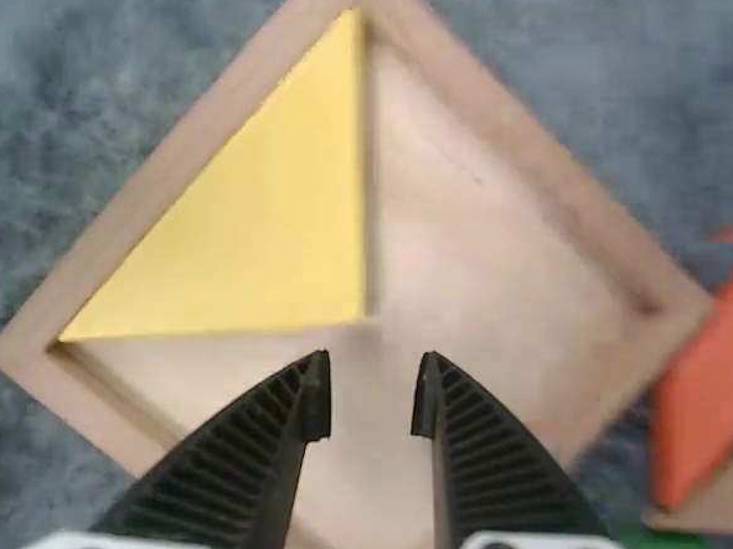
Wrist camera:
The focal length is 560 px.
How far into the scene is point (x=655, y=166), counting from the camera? ~140 mm
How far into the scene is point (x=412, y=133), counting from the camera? ~135 mm
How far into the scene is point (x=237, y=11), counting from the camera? ~130 mm
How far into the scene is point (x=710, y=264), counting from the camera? ~143 mm
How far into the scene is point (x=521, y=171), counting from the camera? ~138 mm
